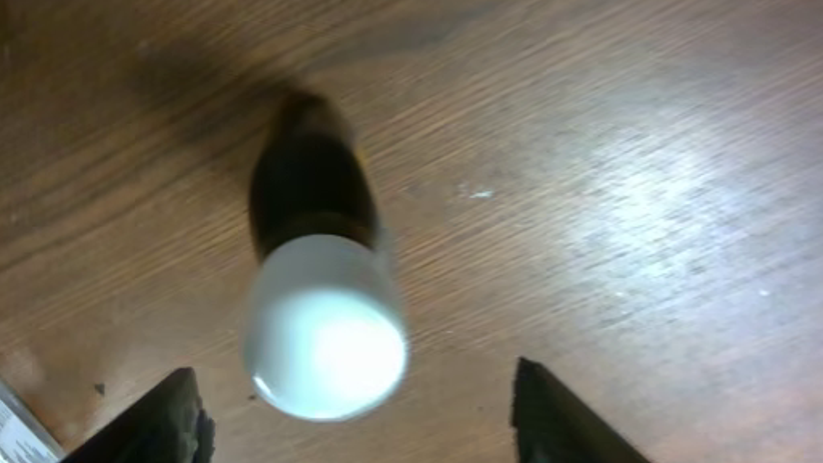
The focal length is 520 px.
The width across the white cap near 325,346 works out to 1 inch.
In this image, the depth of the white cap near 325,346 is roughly 4 inches.
